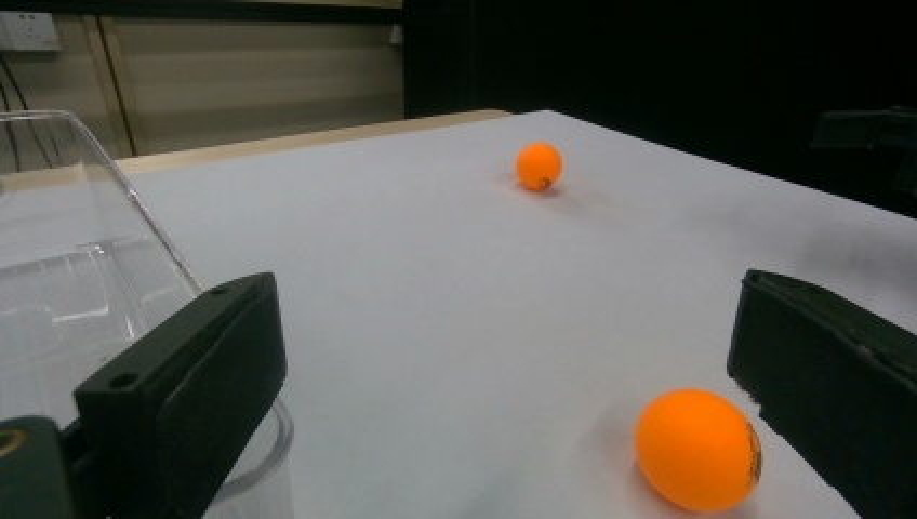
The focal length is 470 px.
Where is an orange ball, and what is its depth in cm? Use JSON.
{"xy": [539, 163], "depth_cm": 39.7}
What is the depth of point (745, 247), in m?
0.36
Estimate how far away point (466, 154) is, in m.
0.48
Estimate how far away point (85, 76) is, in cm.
118.6
